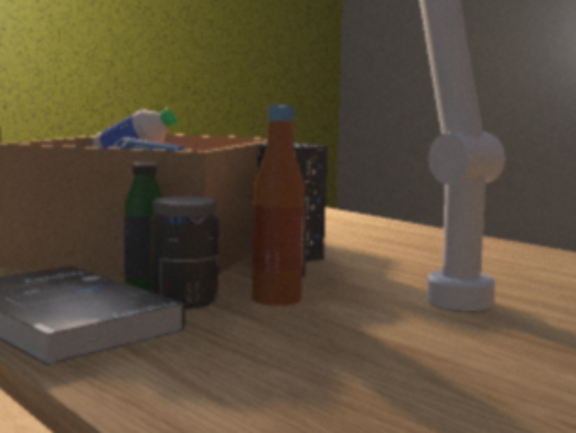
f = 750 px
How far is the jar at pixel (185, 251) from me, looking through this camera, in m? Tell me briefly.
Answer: 0.838m.
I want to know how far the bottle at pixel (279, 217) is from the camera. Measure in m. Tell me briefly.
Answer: Looks like 0.865m.
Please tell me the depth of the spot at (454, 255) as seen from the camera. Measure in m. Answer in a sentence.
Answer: It's about 0.881m away.
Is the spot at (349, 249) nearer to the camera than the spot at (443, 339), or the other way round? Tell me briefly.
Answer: Should be the spot at (443, 339).
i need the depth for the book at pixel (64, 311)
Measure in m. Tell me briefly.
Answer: Roughly 0.733m.
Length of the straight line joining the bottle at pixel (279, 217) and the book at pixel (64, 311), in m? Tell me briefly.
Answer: Estimated: 0.261m.
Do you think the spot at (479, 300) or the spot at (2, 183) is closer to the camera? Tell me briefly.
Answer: Looks like the spot at (479, 300).
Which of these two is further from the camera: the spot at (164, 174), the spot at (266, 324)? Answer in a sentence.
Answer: The spot at (164, 174) is the more distant one.
